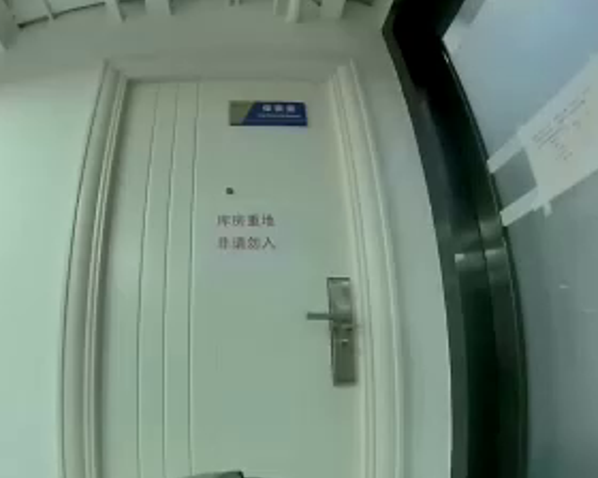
| the surface at (206, 97) behind the surface at (400, 461) (depth) (centimetres) | 44 |
| camera-to-surface at (82, 118) distance (centimetres) | 108 |
| the surface at (206, 195) depth value (centimetres) | 108 |
| the surface at (231, 99) depth (centimetres) | 126 |
| distance from the surface at (400, 461) to the surface at (82, 118) (centimetres) | 163 |
| Euclidean the surface at (206, 195)–the surface at (231, 99) (centimetres) | 45 |
| the surface at (206, 97) / the surface at (154, 86) distance (centimetres) | 23 |
| the surface at (154, 86) observed depth (centimetres) | 124 |
